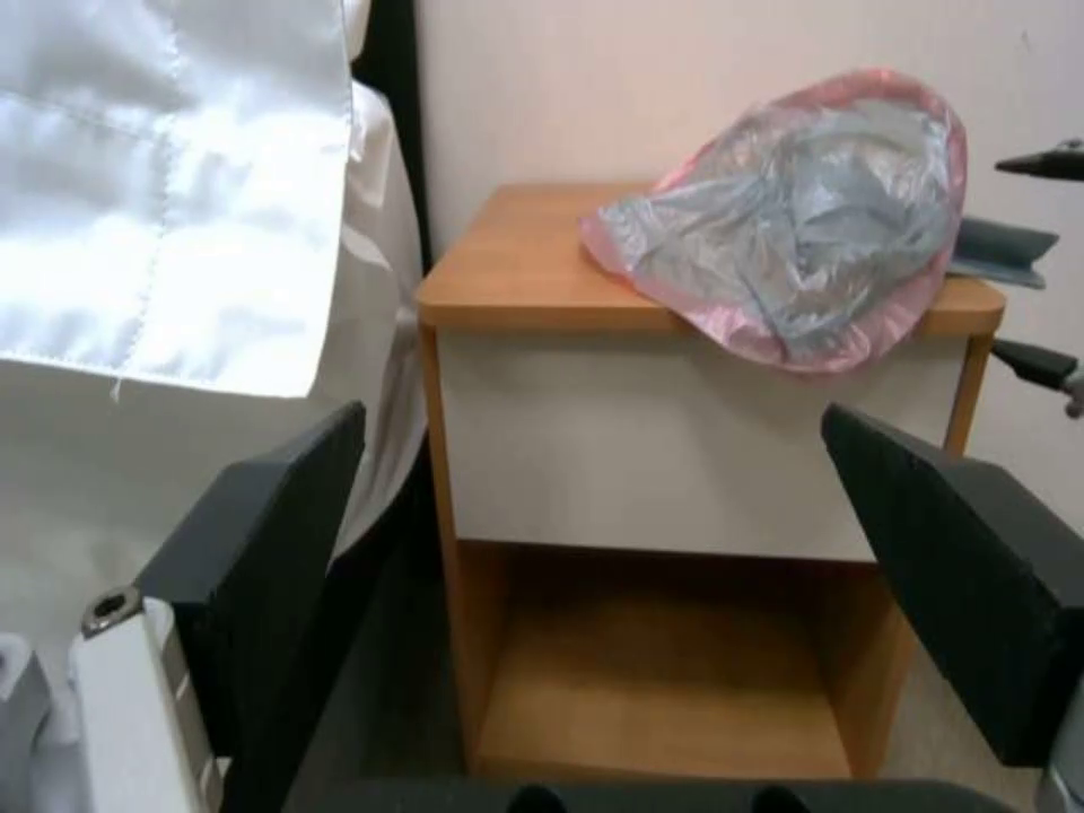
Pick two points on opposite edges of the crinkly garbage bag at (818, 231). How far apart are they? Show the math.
Actual size ≈ 20.8 cm
Endpoints: (684, 318), (964, 138)
Size in pixels = √((964 − 684)² + (318 − 138)²) = 333 px
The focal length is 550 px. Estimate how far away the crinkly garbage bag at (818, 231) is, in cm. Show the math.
Depth = focal length × actual size / size in pixels = 550 × 20.8 / 333 = 34.4 cm
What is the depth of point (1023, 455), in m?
0.72
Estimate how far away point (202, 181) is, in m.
0.13
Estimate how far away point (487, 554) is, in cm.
58.8
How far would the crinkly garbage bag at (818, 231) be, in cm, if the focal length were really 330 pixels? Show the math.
Depth = focal length × actual size / size in pixels = 330 × 20.8 / 333 = 20.6 cm
